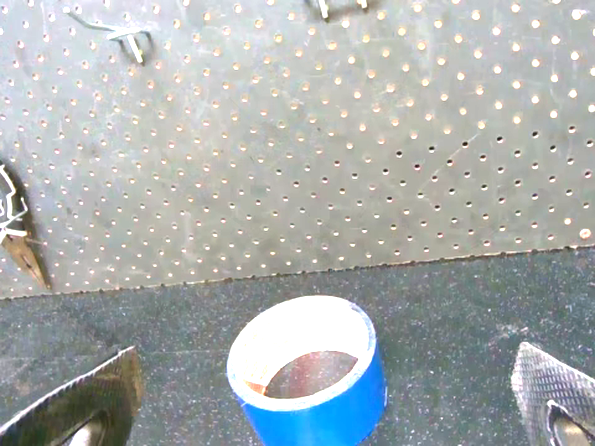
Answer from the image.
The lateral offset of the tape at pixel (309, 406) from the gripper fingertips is 0.4 inches left.
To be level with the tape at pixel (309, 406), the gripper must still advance 2.7 inches.
